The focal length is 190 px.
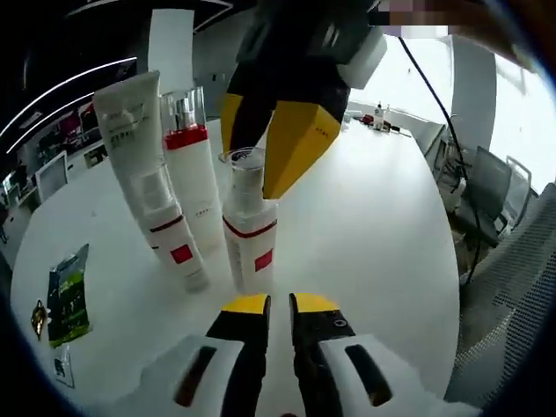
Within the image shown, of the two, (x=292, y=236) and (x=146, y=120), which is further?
(x=292, y=236)

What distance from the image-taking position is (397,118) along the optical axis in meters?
1.55

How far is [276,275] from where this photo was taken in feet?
0.55

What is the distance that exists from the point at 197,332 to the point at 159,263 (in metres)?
0.10

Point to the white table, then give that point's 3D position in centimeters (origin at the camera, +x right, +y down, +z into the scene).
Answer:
(374, 217), at (13.7, 1.3, 24.0)

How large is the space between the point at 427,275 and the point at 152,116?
0.31m

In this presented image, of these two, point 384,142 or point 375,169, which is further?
point 384,142

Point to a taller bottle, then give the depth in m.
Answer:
[194, 180], 0.148 m

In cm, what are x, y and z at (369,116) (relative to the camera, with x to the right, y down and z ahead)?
(61.0, -61.3, 102.0)

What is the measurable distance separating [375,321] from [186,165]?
20.7 centimetres

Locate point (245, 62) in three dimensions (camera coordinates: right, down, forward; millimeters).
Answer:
(-19, -84, 82)

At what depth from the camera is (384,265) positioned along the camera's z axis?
172 mm

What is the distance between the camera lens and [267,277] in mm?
135

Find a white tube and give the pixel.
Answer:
[128,129]

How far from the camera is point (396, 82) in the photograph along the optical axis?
138.8 centimetres

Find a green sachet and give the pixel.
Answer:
[67, 293]

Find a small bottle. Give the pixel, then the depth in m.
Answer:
(250, 233), 0.101 m

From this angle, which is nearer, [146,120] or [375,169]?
[146,120]

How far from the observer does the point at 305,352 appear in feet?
0.18

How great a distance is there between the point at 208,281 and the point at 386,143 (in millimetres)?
768

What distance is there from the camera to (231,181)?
0.09m

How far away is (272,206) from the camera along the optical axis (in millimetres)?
102
